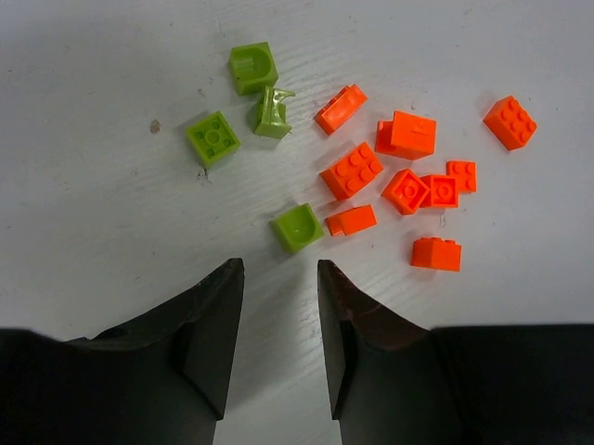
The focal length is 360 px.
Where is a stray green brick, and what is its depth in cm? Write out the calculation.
Location: (298, 227)
Opposite edges: (278, 238), (316, 218)
Size in the image = sqrt((316 - 278)^2 + (238 - 218)^2) = 43 px
Physical size: about 1.8 cm
Distance from the camera = focal length * physical size / size in the image = 360 * 1.8 / 43 = 15.1 cm
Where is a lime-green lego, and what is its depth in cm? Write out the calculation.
Location: (251, 60)
Opposite edges: (247, 46), (259, 91)
Size in the image = sqrt((259 - 247)^2 + (91 - 46)^2) = 47 px
Physical size: about 1.8 cm
Distance from the camera = focal length * physical size / size in the image = 360 * 1.8 / 47 = 13.8 cm
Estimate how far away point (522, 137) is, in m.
0.190
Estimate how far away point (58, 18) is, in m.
0.139
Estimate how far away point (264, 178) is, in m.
0.160
